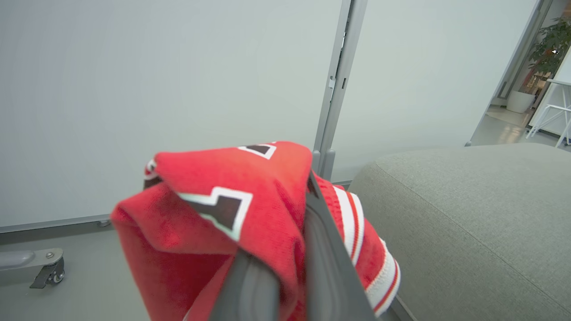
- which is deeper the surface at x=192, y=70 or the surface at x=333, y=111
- The surface at x=333, y=111
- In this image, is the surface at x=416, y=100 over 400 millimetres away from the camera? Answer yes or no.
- Yes
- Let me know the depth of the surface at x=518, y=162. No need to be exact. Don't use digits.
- Six hundred two millimetres
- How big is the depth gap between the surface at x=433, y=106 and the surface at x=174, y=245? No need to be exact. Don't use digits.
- Eight hundred eighty-one millimetres
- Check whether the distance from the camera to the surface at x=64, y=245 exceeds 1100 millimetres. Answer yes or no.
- No
